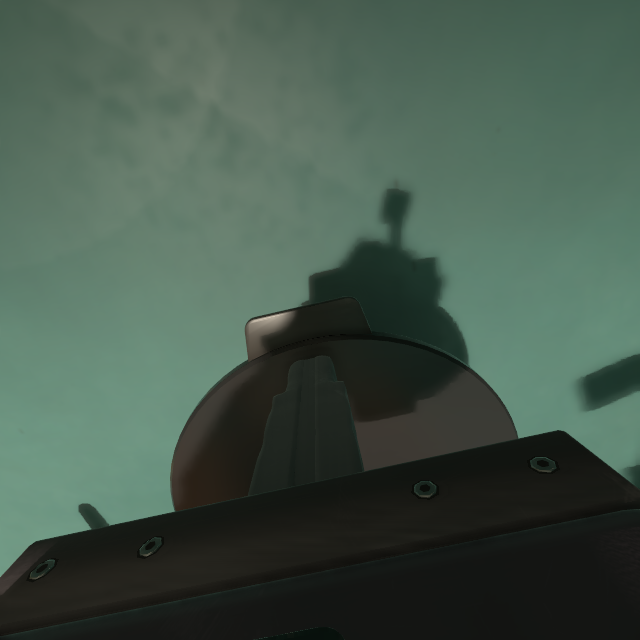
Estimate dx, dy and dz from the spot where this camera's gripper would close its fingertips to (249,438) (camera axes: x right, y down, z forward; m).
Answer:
(-0.044, 0.047, 0.050)

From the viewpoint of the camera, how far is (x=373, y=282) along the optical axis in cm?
40.9

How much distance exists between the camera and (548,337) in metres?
0.454

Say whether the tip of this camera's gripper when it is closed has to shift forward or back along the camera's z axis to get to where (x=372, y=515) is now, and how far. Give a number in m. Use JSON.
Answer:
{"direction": "back", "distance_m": 0.123}

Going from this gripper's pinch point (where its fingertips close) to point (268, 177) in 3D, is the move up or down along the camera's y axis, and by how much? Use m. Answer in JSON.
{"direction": "up", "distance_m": 0.173}

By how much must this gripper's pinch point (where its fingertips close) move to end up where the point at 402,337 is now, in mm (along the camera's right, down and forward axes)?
(53, -20, 35)

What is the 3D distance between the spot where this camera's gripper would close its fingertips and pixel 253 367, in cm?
4.9

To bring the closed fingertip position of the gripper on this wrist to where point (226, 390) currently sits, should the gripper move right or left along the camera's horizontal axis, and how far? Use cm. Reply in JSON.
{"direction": "left", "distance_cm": 5.5}

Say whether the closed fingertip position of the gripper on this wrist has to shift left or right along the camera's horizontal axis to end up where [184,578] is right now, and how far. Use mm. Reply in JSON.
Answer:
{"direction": "left", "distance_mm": 19}

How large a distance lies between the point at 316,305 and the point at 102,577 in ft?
0.523

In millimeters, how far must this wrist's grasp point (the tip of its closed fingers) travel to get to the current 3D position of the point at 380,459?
99

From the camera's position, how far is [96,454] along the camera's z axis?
0.489 m

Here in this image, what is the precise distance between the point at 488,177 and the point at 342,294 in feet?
0.637

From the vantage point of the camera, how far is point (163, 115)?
0.328 m

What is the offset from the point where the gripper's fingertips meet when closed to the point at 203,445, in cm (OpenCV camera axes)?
(-7.4, 5.1, 5.0)

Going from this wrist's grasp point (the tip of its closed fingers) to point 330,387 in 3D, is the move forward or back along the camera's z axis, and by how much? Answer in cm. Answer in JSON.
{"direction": "back", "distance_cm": 4.4}

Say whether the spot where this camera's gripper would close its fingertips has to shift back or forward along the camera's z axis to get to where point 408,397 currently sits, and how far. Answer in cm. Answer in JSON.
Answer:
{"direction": "forward", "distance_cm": 4.4}

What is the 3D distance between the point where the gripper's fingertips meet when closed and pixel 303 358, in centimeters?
3.2

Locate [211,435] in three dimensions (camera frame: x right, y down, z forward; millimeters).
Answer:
(-70, 75, 231)

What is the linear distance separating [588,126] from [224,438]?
1.450 feet
